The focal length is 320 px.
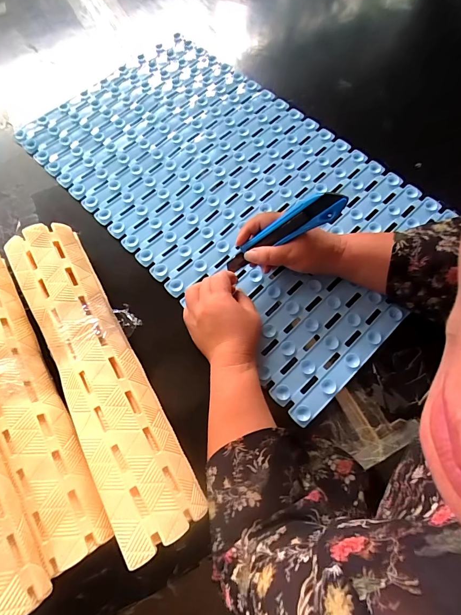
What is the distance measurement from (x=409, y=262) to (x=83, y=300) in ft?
1.372

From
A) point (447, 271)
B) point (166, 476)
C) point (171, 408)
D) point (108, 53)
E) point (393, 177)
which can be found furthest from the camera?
point (108, 53)

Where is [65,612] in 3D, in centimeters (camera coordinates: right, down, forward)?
(-18.4, 34.1, 34.7)

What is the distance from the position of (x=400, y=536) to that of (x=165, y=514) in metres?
0.220

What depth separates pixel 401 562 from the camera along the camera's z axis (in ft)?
0.537

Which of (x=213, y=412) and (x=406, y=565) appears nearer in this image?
(x=406, y=565)

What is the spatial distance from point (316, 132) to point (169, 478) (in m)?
0.672

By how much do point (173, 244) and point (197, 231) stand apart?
0.156 feet

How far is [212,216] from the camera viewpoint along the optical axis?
0.564 meters

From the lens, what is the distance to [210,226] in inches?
21.76

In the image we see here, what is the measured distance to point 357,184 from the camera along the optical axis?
0.578 metres

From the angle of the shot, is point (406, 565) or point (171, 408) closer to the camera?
point (406, 565)

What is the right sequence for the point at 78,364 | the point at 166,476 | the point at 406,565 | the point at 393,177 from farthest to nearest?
1. the point at 393,177
2. the point at 78,364
3. the point at 166,476
4. the point at 406,565

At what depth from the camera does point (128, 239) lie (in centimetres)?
53.5

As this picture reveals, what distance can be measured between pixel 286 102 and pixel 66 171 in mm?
503

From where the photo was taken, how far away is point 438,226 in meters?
0.441

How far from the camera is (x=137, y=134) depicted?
68.0 cm

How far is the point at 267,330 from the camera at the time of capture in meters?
0.469

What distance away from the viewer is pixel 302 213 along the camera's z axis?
40.1 centimetres

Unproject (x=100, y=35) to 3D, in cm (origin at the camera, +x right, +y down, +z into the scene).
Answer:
(-37.1, -77.6, 94.1)

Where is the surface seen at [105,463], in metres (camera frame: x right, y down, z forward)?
(-0.130, 0.163, 0.328)

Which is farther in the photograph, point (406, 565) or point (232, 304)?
point (232, 304)

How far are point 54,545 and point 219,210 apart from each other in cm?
50.5
